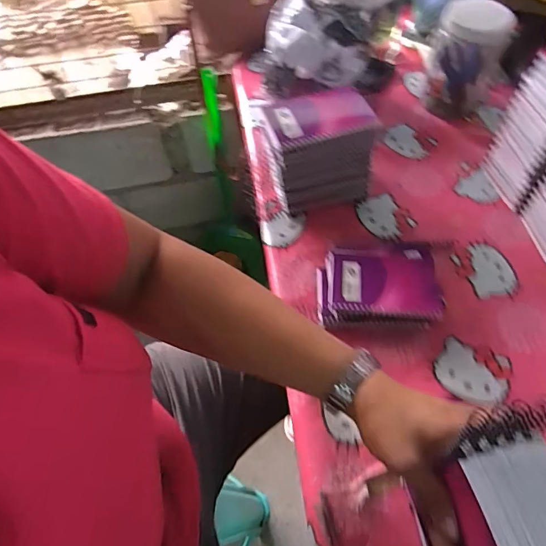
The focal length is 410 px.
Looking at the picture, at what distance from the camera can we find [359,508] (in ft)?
1.355

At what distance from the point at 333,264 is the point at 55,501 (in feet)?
1.273

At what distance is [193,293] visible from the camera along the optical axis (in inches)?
13.59

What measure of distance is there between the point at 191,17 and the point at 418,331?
73.5cm

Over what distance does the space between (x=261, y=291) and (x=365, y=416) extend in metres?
0.132

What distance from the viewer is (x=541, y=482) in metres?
0.254

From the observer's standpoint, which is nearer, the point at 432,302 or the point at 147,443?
the point at 147,443

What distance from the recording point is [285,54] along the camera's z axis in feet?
2.083

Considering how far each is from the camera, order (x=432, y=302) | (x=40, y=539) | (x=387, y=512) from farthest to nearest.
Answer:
(x=432, y=302), (x=387, y=512), (x=40, y=539)

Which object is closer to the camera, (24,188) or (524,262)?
(24,188)

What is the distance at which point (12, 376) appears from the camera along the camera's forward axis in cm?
20.3

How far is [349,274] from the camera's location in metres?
0.507

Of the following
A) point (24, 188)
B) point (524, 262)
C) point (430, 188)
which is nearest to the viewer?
point (24, 188)

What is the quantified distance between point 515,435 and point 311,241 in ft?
1.158

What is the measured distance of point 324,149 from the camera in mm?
507

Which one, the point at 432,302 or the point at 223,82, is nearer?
the point at 432,302

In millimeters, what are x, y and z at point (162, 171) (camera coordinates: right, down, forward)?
(-300, -279, 1128)

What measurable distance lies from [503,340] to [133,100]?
951 millimetres

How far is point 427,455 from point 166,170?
1.008 meters

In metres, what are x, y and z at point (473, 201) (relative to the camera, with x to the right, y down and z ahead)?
(0.299, -0.107, 0.595)

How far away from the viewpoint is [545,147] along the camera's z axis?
495 mm

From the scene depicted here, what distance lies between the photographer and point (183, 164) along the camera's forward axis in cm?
114.9

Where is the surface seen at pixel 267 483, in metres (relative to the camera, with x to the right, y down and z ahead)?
(-0.011, 0.523, 1.054)
